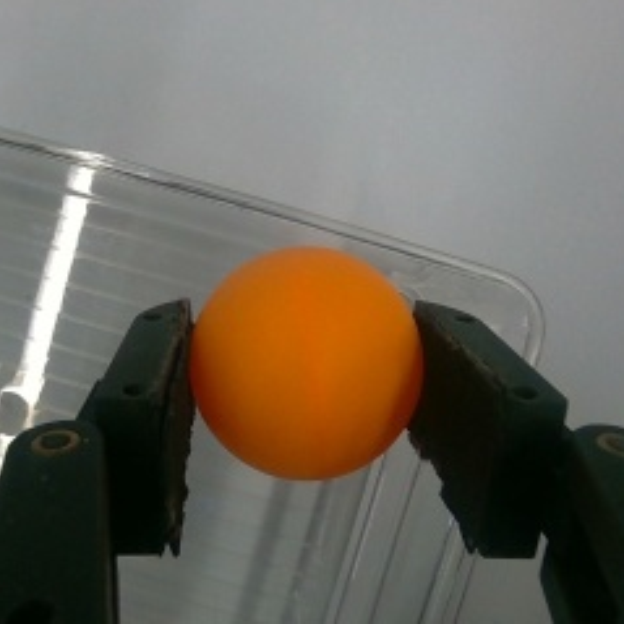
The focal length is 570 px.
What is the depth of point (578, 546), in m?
0.061
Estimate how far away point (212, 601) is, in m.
0.200
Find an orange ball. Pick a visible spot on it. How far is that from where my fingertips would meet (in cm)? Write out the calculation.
Where the fingertips would meet: at (301, 348), depth ≈ 11.4 cm
Orange ball: at (304, 335), depth ≈ 7.9 cm
Ahead = object depth - fingertip depth = 7.9 - 11.4 = -3.5 cm
Right of the fingertips ≈ -0.3 cm
Down from the fingertips ≈ -0.4 cm
Total distance = sqrt(ahead^2 + right^2 + down^2) = sqrt((-3.5)^2 + (-0.3)^2 + (-0.4)^2) = 3.5 cm
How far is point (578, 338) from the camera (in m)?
0.188
